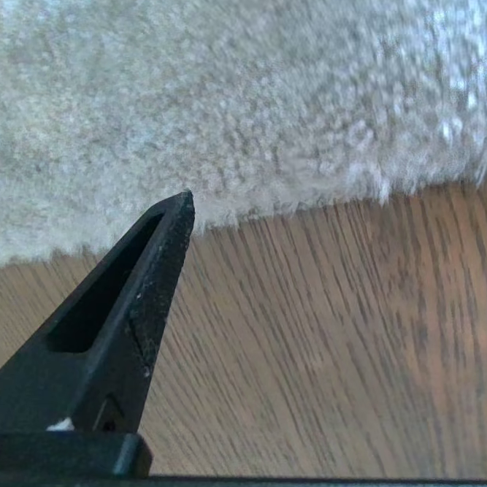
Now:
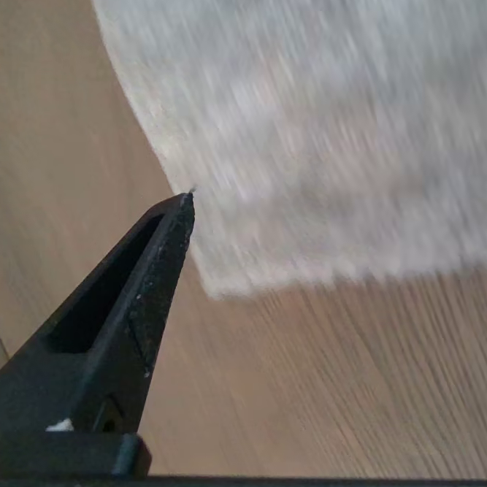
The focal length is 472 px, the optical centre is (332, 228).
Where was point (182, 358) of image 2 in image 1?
out of view
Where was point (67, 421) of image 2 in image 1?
on the gripper
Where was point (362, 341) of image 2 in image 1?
hidden
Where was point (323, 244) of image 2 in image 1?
[24, 219]
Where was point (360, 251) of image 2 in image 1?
[63, 225]
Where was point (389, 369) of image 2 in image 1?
hidden
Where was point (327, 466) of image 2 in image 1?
hidden
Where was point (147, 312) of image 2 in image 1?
on the gripper
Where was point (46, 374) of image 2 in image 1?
on the gripper
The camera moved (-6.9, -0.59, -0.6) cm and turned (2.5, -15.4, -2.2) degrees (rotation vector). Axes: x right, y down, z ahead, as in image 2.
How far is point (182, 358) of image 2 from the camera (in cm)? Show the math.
Same point in image 1: out of view, so can't triangulate
Depth ≈ 33.6 cm
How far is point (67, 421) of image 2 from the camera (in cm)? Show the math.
Same point in image 1: it moves with the camera, so can't triangulate
Depth ≈ 6.2 cm
